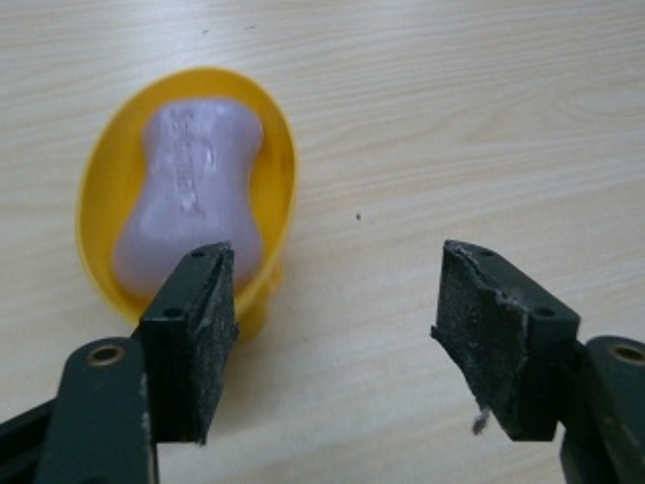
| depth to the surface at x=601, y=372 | 6.5 cm. |
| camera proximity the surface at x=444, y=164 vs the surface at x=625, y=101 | The surface at x=444, y=164. |
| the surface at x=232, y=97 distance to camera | 19.9 cm. |
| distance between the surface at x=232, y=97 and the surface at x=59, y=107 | 12.2 cm. |
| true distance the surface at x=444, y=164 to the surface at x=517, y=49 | 14.3 cm. |
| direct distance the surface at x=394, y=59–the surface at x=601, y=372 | 28.1 cm. |
